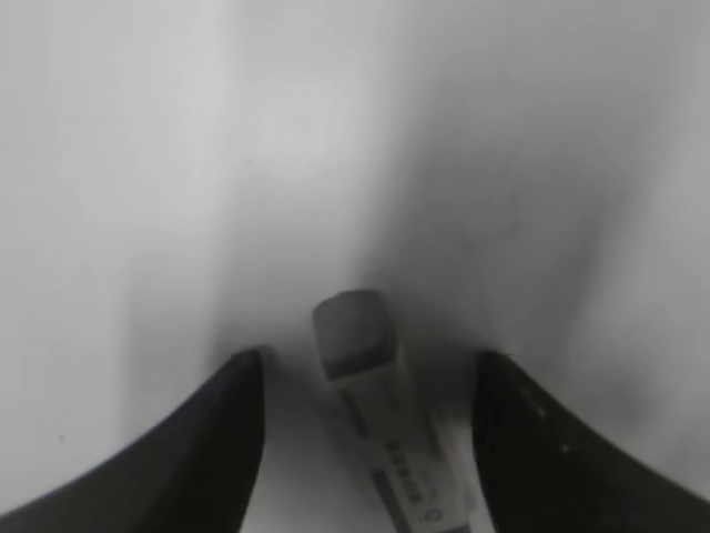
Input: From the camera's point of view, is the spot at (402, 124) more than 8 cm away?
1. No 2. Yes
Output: 2
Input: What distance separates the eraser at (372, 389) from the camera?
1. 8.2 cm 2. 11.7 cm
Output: 2
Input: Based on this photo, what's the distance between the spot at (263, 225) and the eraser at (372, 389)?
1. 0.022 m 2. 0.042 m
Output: 2
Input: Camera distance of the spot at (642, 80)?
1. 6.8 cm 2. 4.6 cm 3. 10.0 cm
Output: 3
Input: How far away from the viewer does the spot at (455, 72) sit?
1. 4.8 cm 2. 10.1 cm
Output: 2
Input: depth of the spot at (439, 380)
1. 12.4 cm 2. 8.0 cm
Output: 1
